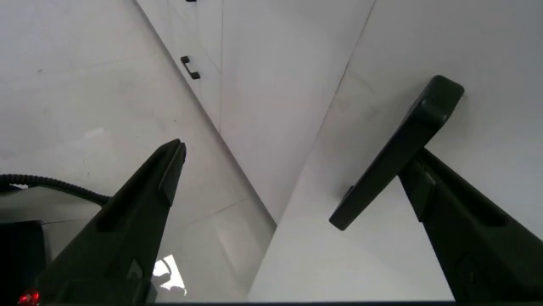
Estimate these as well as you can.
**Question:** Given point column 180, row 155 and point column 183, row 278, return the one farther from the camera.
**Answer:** point column 183, row 278

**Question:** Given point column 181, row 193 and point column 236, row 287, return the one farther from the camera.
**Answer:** point column 181, row 193

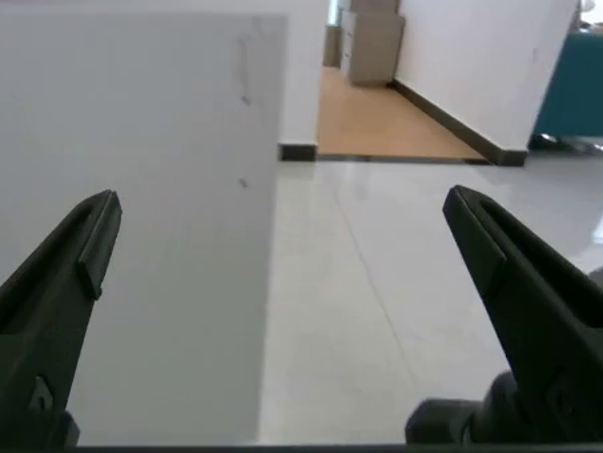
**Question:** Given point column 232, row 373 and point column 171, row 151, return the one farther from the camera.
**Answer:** point column 232, row 373

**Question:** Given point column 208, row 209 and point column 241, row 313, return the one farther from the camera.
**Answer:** point column 241, row 313

